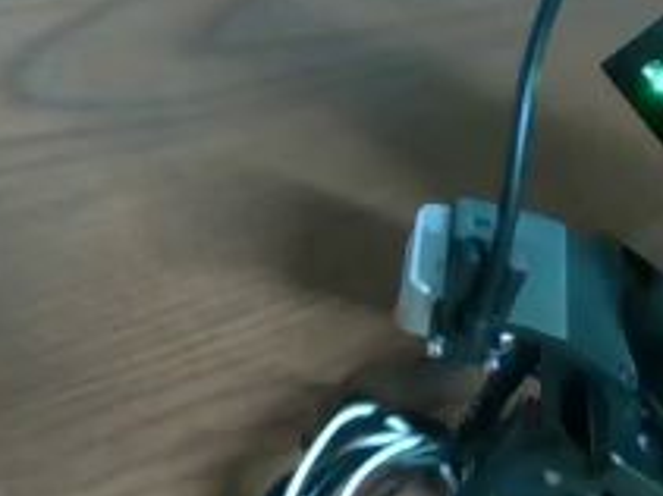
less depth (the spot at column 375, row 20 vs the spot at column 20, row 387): the spot at column 20, row 387
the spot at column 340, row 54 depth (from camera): 57.7 centimetres
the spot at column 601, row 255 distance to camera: 36.6 centimetres
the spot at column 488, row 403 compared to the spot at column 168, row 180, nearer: the spot at column 488, row 403
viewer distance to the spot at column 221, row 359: 45.7 centimetres
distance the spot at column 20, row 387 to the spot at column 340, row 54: 26.3 centimetres
